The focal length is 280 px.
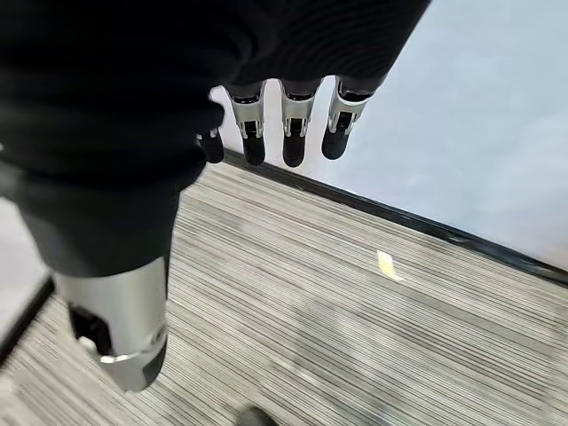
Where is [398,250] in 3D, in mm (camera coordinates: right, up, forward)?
(296, -56, 652)

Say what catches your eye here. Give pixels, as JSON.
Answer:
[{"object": "yellow scrap", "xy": [388, 264]}]

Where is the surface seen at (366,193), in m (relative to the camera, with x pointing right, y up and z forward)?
(0.215, 0.075, 0.631)

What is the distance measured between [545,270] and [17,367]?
1.174 metres

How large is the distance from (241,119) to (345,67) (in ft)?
0.250

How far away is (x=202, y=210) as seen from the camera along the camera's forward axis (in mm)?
788

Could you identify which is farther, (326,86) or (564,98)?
(326,86)

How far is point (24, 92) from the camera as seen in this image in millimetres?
43

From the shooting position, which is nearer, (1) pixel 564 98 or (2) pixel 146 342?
(2) pixel 146 342

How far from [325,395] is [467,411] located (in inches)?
9.97

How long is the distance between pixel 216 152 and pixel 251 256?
0.550 meters

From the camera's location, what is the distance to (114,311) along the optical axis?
70 millimetres

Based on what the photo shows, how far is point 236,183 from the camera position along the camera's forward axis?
0.810 metres

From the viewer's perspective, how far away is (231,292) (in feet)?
2.211

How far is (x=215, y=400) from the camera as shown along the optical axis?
57.8 cm

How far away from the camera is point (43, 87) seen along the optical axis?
0.043 meters

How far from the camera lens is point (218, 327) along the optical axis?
64.3 centimetres

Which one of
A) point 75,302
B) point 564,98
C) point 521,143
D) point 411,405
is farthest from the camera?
point 411,405
